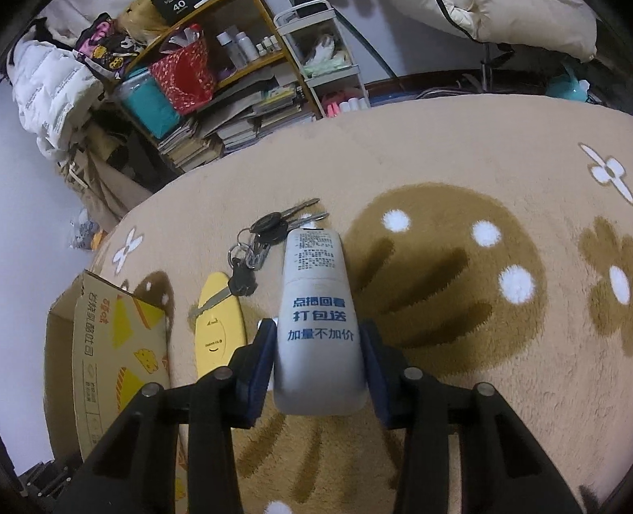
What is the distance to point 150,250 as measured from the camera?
0.30m

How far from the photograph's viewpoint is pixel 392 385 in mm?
69

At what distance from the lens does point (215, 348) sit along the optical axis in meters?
0.19

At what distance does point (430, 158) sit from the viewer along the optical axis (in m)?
0.21

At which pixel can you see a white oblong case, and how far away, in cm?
(316, 313), 10.7 cm

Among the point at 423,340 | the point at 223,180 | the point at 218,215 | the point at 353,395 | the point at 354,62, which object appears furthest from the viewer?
the point at 354,62

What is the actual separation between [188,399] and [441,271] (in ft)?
0.54

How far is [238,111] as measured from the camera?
32.84 inches

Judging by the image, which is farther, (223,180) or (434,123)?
(223,180)

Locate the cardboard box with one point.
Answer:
(116, 358)

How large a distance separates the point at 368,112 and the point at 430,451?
1.123 ft

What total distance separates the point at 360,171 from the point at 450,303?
148 millimetres

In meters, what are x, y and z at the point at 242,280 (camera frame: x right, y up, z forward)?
(-0.064, -0.021, 0.209)

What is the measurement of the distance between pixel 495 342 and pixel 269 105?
1.00 metres

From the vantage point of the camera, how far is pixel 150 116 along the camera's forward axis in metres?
0.69

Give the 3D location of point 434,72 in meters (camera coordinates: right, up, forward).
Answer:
(0.573, 0.905, 0.867)

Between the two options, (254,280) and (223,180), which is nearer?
(254,280)

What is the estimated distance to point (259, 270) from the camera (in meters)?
0.22

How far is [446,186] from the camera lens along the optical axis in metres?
0.18

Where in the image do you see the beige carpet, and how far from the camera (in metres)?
[460,155], 0.195 metres
